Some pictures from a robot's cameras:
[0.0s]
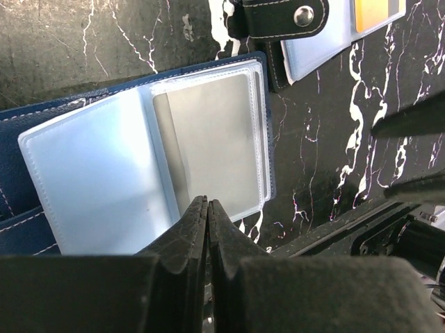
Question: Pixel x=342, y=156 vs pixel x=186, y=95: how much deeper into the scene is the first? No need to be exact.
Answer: Subtracting the depth of pixel x=186, y=95 from that of pixel x=342, y=156 gives 13 cm.

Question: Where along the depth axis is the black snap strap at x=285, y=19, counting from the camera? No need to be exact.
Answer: The black snap strap at x=285, y=19 lies at roughly 15 cm from the camera.

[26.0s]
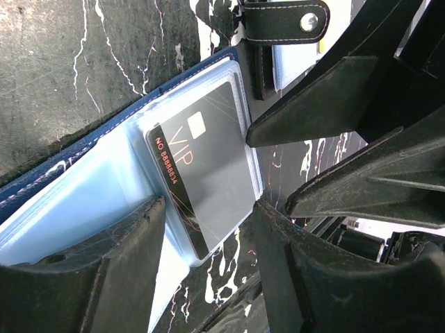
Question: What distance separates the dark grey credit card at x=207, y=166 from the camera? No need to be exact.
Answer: The dark grey credit card at x=207, y=166 lies at roughly 15 cm from the camera.

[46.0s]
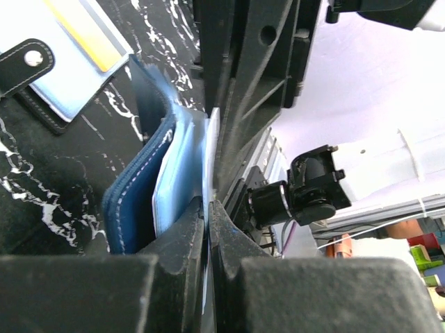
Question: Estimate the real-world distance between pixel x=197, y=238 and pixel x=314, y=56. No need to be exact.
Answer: Pixel x=197, y=238 and pixel x=314, y=56 sit about 61 cm from each other.

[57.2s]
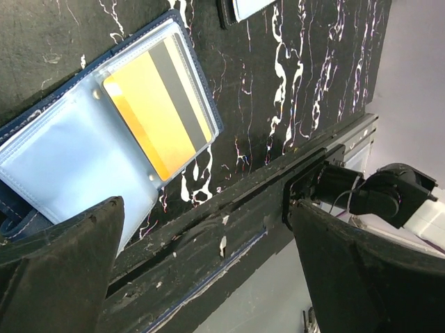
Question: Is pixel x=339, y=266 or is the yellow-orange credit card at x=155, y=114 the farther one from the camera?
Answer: Between pixel x=339, y=266 and the yellow-orange credit card at x=155, y=114, the object deeper in the scene is the yellow-orange credit card at x=155, y=114.

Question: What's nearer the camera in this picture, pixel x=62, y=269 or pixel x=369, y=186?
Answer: Between pixel x=369, y=186 and pixel x=62, y=269, the nearer to the camera turns out to be pixel x=62, y=269.

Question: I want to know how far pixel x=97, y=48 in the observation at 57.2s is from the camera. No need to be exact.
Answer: The camera sees pixel x=97, y=48 in the observation at 57.2s at a depth of 17 cm.

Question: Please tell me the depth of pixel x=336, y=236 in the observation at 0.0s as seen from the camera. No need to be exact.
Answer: Along the camera's viewing axis, pixel x=336, y=236 in the observation at 0.0s is 32 cm out.

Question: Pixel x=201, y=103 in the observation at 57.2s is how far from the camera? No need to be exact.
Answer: The depth of pixel x=201, y=103 in the observation at 57.2s is 22 cm.

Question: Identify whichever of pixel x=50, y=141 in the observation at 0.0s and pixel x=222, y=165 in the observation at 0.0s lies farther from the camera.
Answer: Comparing how far pixel x=50, y=141 in the observation at 0.0s and pixel x=222, y=165 in the observation at 0.0s are from the camera, the farther is pixel x=222, y=165 in the observation at 0.0s.

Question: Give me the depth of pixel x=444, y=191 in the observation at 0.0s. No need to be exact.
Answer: The scene depth at pixel x=444, y=191 in the observation at 0.0s is 12 cm.

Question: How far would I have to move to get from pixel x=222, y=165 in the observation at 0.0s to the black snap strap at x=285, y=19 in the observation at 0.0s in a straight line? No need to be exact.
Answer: The distance of pixel x=222, y=165 in the observation at 0.0s from the black snap strap at x=285, y=19 in the observation at 0.0s is about 8 cm.

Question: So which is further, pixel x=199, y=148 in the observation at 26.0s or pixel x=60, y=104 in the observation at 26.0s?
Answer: Between pixel x=60, y=104 in the observation at 26.0s and pixel x=199, y=148 in the observation at 26.0s, the one that lies farther from the camera is pixel x=199, y=148 in the observation at 26.0s.

